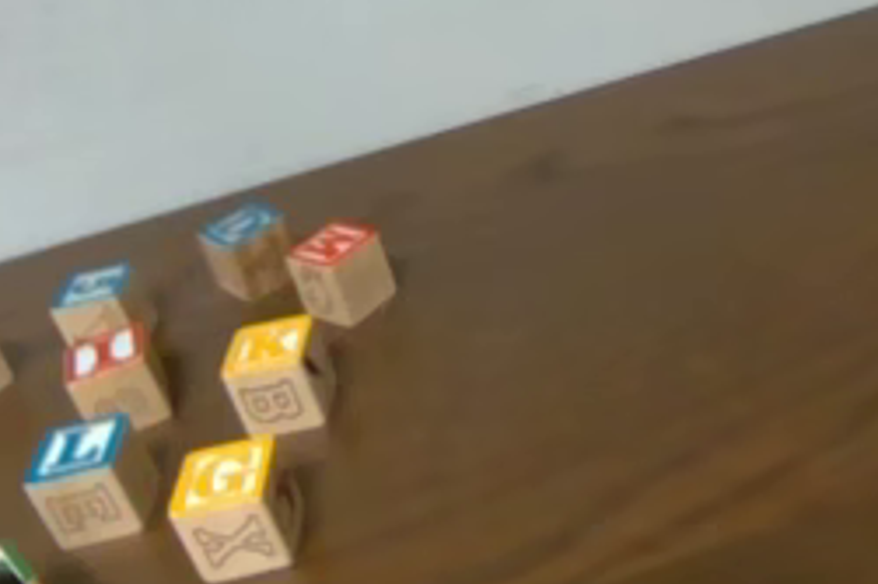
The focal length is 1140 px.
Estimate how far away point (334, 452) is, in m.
0.401
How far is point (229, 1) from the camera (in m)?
0.567
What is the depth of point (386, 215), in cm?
55.3
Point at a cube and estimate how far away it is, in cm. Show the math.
Location: (236, 501)
Endpoints: (220, 444), (253, 576)
Apparent span = √((253 - 220)² + (576 - 444)²) = 136 px
Physical span ≈ 4.3 cm
Distance from the camera = focal length × physical span / apparent span = 1140 × 4.3 / 136 = 36.0 cm
